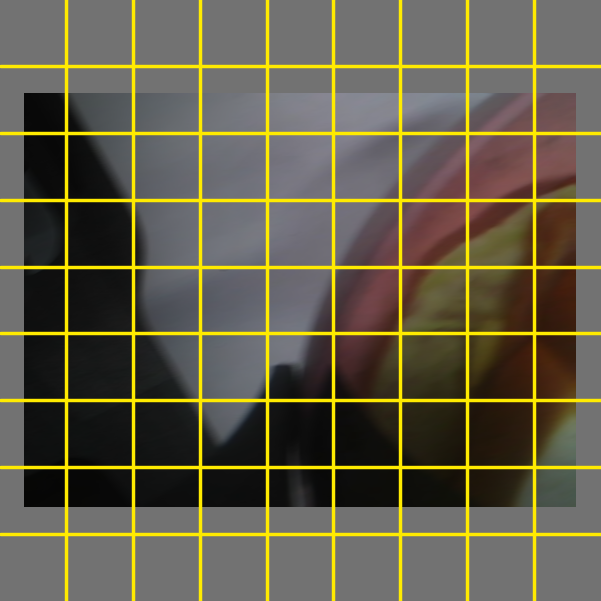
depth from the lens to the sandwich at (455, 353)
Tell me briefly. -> Close to 12.7 cm.
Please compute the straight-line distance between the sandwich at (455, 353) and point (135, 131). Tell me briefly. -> About 17.3 cm, straight-line.
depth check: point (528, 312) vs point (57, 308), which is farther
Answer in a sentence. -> It's point (57, 308).
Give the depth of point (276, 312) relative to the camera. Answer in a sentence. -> Point (276, 312) sits about 26.4 cm away.
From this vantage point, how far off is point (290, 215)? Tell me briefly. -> Approximately 24.3 cm.
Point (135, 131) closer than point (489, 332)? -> Nope.
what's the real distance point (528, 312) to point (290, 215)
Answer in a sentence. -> It comes to 14.4 cm.
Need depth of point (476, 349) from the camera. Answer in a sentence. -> The camera is 12.8 cm from point (476, 349).
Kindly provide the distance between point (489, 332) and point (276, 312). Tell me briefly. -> Looks like 15.4 cm.
